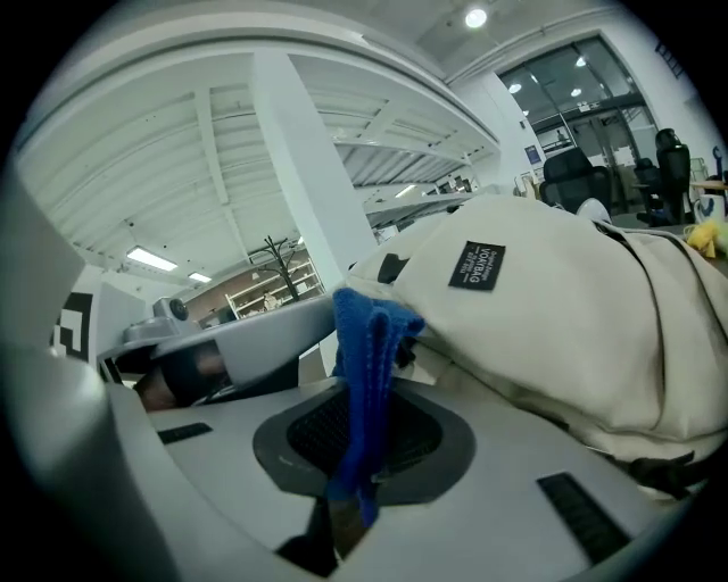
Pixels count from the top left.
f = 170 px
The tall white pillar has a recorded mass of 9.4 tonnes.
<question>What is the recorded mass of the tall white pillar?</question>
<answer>The recorded mass of the pillar is 9.4 tonnes.</answer>
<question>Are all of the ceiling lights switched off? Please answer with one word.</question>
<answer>No</answer>
<question>Please compare the spot at pixel (344, 268) and the spot at pixel (302, 337) and say which is nearer to the camera. Answer in a sentence.</question>
<answer>Of the spot at pixel (344, 268) and the spot at pixel (302, 337), the lower depth value goes to the spot at pixel (302, 337).</answer>
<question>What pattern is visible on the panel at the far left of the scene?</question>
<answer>Blocky black and white shapes</answer>
<question>Estimate how far from the lens the spot at pixel (506, 184) is. Measure in cm. Answer in a sentence.</question>
<answer>The distance between the lens and the spot at pixel (506, 184) is 332.8 cm.</answer>
<question>In this picture, how far from the camera is the point at pixel (365, 365) in cm? Answer in a sentence.</question>
<answer>The distance between the camera and the point at pixel (365, 365) comes out to 8.6 cm.</answer>
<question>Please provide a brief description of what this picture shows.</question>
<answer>The picture is a wide-angle indoor view of a large cream bag beside a blue, fabric-like item above a grey surface, with black office chairs in the background.</answer>
